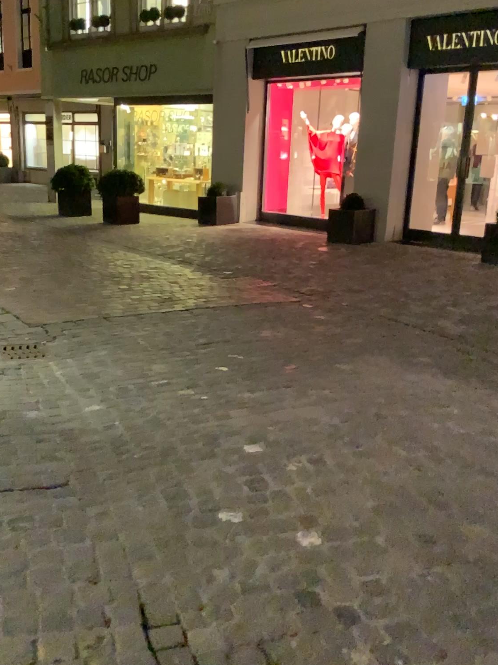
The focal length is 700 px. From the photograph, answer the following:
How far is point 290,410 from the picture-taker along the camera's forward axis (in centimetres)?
359

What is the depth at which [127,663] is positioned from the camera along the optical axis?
1.82 meters

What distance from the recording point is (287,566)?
2.26 metres

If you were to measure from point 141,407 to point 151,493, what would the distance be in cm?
91

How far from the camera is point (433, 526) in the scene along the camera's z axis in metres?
2.53

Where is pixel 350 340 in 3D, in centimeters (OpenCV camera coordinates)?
(71, 6, 495)

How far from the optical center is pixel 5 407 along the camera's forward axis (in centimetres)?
346

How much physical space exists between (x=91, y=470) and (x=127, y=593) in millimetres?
832

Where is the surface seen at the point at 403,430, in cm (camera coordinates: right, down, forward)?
(74, 47, 339)

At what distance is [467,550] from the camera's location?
2.40 m

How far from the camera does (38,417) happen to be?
3.36m

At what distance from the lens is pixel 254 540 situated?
2414mm

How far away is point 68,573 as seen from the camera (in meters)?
2.17

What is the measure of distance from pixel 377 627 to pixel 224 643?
17.1 inches

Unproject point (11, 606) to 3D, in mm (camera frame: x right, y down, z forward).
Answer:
(-678, 783, 1993)
